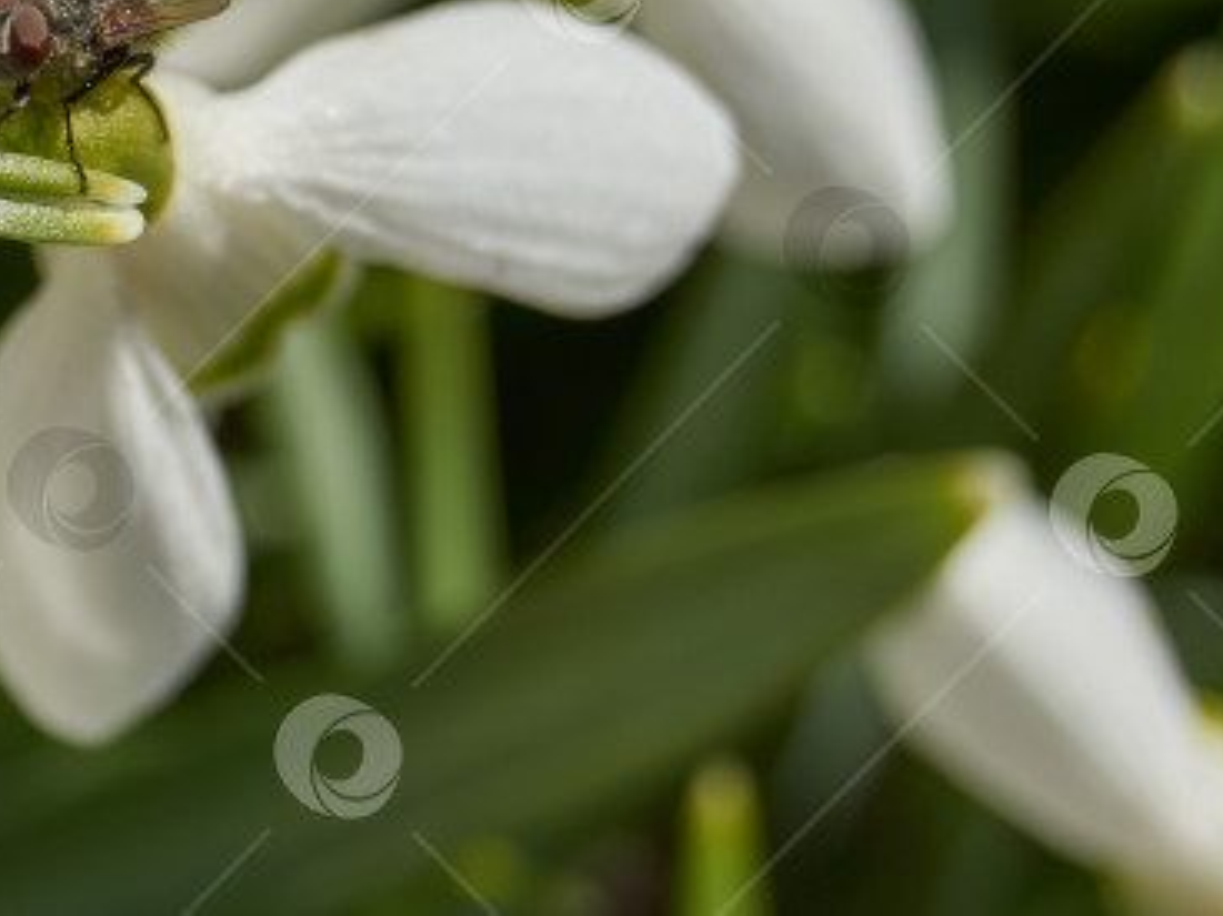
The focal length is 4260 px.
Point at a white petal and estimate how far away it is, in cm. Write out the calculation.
Location: (481, 151)
Opposite edges: (194, 124), (728, 178)
Apparent size = √((728 − 194)² + (178 − 124)²) = 537 px
True size ≈ 1.6 cm
Distance = focal length × true size ÷ apparent size = 4260 × 1.6 ÷ 537 = 12.7 cm
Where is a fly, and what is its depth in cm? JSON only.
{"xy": [68, 28], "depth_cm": 12.0}
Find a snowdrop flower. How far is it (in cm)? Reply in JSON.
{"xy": [244, 258], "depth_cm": 12.4}
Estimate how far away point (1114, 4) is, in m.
0.187
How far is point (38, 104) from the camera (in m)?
0.120
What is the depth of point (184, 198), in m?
0.124
